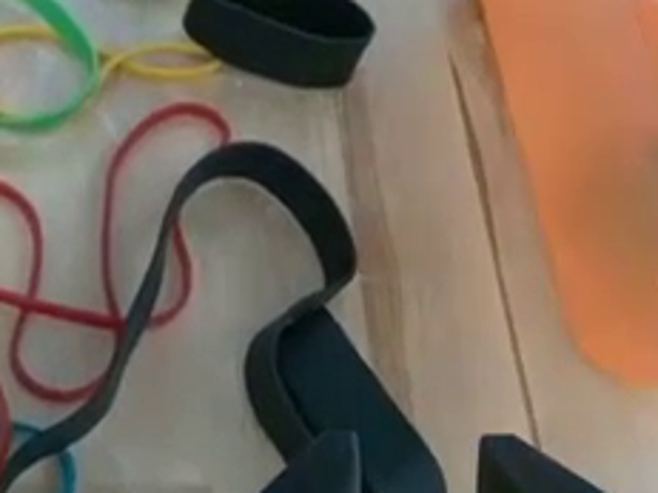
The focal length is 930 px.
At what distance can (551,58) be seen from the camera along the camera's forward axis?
0.28 metres

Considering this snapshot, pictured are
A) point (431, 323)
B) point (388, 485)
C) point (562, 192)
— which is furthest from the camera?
point (562, 192)

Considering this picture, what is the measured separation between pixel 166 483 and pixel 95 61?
0.12m

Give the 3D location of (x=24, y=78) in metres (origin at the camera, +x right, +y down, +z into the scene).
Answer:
(-0.081, -0.044, 0.253)

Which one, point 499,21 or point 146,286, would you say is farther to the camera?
point 499,21

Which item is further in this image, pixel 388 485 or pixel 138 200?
pixel 138 200

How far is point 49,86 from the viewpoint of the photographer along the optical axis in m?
0.26

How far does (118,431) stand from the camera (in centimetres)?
20.9

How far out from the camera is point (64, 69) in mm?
259

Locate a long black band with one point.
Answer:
(334, 400)

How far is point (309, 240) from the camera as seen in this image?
0.26 meters

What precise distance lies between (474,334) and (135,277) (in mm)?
93

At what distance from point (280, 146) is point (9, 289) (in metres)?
0.09

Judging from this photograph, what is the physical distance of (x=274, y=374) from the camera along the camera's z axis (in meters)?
0.21

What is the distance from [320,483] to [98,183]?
6.72 inches

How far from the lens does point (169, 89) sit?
26.8 centimetres

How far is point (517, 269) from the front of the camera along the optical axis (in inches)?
10.81

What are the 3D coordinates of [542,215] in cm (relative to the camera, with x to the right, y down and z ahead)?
(6.6, -0.9, 28.7)
